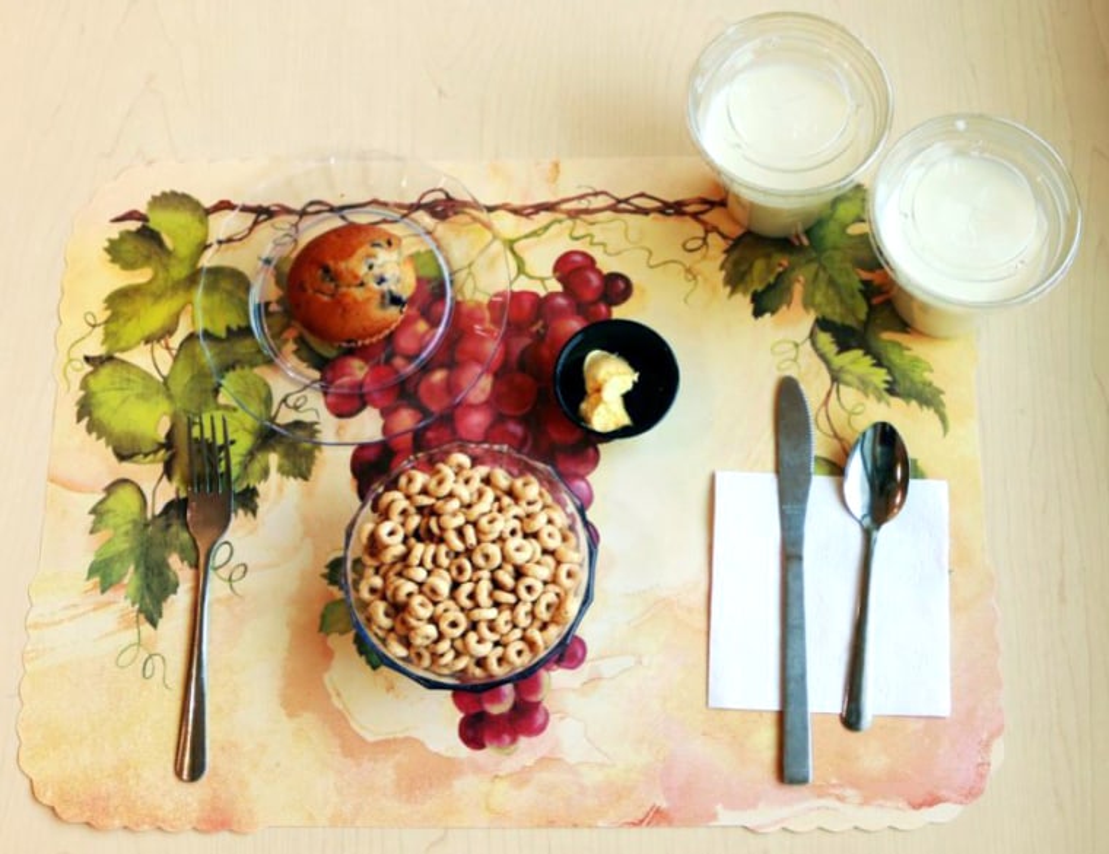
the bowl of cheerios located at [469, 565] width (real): 12 cm
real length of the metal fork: 18 cm
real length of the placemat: 47 cm
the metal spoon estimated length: 15 cm
